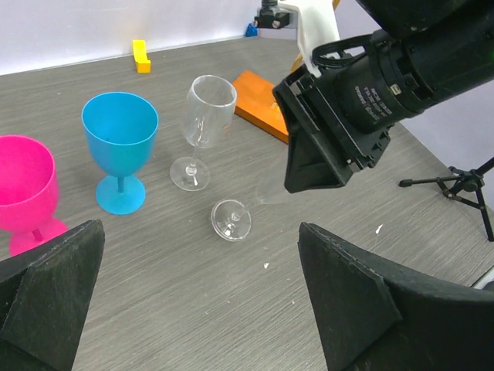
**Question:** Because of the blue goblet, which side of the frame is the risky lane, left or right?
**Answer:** left

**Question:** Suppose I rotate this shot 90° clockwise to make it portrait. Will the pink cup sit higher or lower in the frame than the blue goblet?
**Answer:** higher

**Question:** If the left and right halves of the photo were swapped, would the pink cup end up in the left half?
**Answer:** no

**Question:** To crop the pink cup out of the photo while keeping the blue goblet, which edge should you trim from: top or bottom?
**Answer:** bottom

